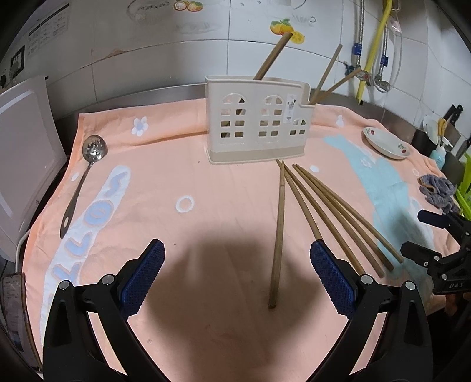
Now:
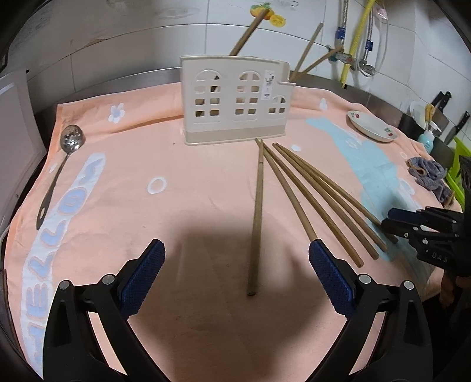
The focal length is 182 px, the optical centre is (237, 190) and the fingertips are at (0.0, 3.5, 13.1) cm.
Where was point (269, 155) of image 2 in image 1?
[290, 177]
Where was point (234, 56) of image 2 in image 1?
[259, 81]
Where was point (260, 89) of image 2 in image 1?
[283, 112]
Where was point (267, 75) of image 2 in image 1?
[289, 98]
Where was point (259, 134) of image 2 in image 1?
[280, 155]
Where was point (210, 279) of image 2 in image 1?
[236, 293]
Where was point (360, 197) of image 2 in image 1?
[372, 219]
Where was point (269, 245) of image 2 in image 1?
[288, 264]
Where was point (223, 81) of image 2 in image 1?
[248, 105]
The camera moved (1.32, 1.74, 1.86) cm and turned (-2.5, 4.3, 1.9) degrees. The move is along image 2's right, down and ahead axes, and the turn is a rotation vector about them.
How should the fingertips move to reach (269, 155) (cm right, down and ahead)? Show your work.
Match in image 1: (290, 177)
Lens distortion: small
Without the rotation = (290, 177) rotated by (2.5, -4.3, -1.9) degrees = (275, 168)
Shift in y = 168 - 155 = 13 px
Pixels from centre = 168 - 190 = -22 px
Depth = (focal length · move down - pixels from centre · move ahead) / shift = (182 · 1.74 - (-22) · 1.86) / 13 = (316.68 - (-40.92)) / 13 = 357.6 / 13 = 27.5 cm
Right of the camera ≈ 5.0 cm
Down from the camera ≈ -5.3 cm
Offset = (right, down, depth) - fingertips = (5.0, -5.3, 27.5) - (0.0, 3.5, 13.1) = (5.0, -8.8, 14.4) cm
Is that point where the fingertips would close? no
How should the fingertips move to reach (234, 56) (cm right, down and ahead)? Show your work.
Match in image 1: (259, 81)
Lens distortion: too large to triangulate
Depth by eye ≈ 20.0 cm
Right of the camera ≈ -0.4 cm
Down from the camera ≈ -18.3 cm
Offset = (right, down, depth) - fingertips = (-0.4, -18.3, 20.0) - (0.0, 3.5, 13.1) = (-0.4, -21.8, 6.9) cm
Is that point where the fingertips would close? no
